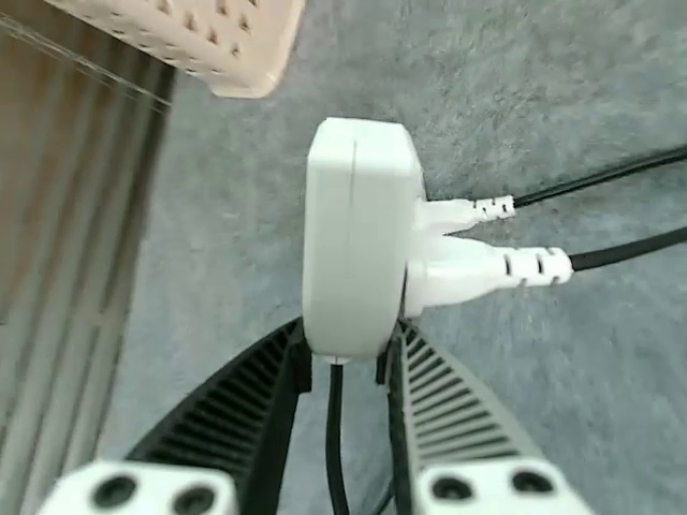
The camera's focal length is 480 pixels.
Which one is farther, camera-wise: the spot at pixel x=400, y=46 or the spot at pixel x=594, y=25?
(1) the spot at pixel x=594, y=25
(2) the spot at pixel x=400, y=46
(2)
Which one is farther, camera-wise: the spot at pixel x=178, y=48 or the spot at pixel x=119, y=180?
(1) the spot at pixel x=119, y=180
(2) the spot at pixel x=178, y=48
(1)
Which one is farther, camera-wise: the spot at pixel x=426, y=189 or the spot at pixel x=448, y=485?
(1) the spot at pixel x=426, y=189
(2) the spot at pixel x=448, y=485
(1)
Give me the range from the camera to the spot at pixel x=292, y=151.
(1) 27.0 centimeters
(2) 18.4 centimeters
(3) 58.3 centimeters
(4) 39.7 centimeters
(1)
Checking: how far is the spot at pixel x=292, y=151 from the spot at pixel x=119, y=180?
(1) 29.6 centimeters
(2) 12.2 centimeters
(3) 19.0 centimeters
(1)
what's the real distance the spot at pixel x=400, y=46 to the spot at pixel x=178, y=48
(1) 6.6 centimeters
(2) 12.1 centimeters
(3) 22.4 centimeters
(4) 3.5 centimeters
(2)
